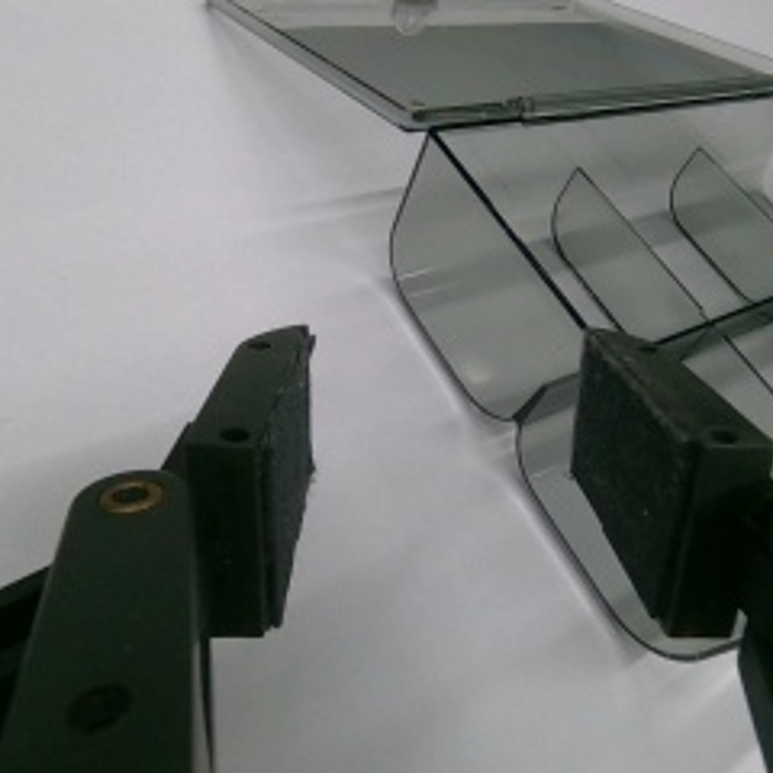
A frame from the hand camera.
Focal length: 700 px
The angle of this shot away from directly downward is 38 deg.
